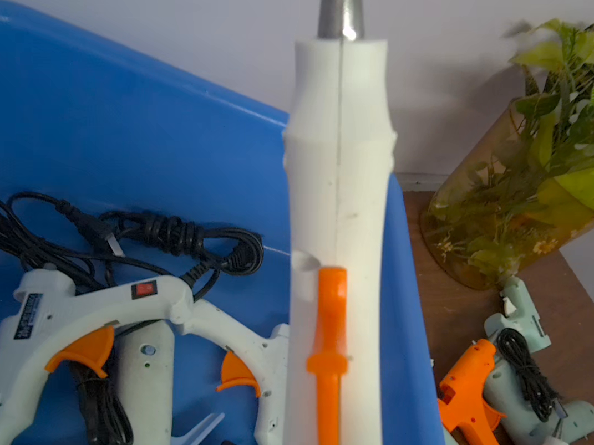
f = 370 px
- Report the depth value at the white hot melt glue gun at (339, 187). A rough figure will do.
- approx. 73 mm
- So how far away from us is pixel (516, 118) in this picture? A rough figure will do.
- approx. 406 mm
- Does pixel (329, 75) or pixel (496, 400) sit farther from the camera?
- pixel (496, 400)
- Compare the depth of pixel (58, 142) and pixel (484, 152). Which is farther?
- pixel (484, 152)
- What's the distance from my viewpoint to pixel (223, 175)? A rough figure will do.
- approx. 317 mm
- Find out if pixel (307, 332) is farther than 30 mm from the camera
- yep
